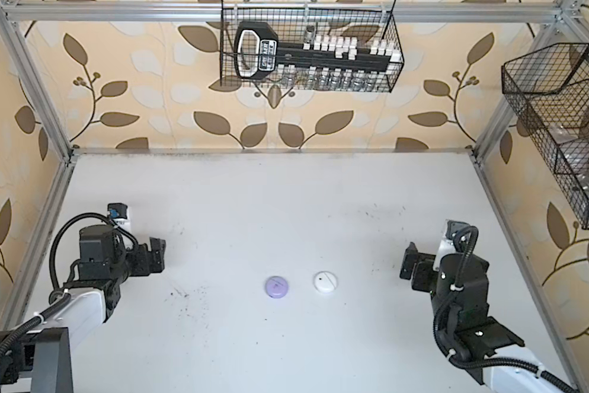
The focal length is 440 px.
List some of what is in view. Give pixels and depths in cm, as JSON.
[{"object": "purple earbud charging case", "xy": [276, 287], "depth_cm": 94.3}, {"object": "white earbud charging case", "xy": [326, 281], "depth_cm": 95.5}]
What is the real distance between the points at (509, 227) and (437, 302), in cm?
57.0
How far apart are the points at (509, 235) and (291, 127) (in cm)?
62.3
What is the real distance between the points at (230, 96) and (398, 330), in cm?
67.9
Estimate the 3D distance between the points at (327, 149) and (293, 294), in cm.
47.4
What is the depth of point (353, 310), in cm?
94.7
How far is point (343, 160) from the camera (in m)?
1.208
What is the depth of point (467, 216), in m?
1.084
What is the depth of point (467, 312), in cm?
63.7
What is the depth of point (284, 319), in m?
0.925
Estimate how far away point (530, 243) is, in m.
1.070
